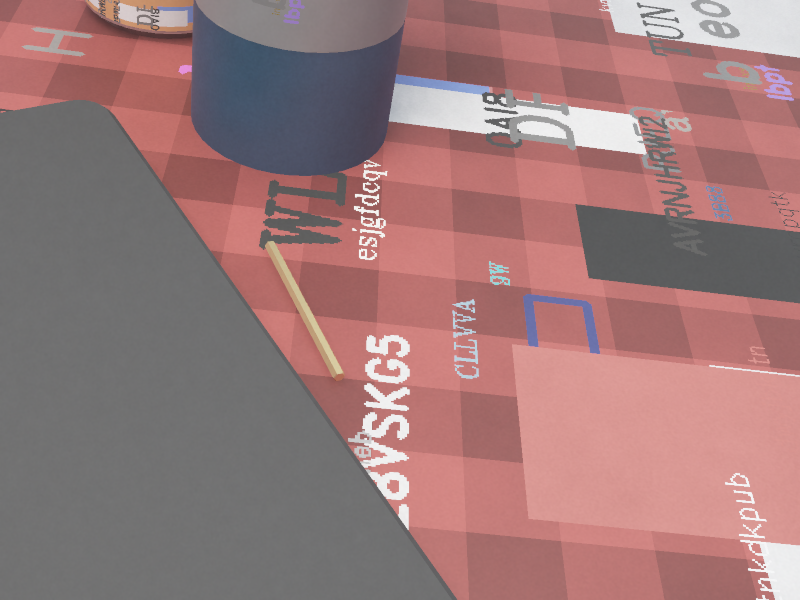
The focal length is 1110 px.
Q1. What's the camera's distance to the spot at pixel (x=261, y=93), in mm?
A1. 302 millimetres

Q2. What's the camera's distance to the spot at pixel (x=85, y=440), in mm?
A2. 222 millimetres

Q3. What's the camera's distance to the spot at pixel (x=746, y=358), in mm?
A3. 288 millimetres

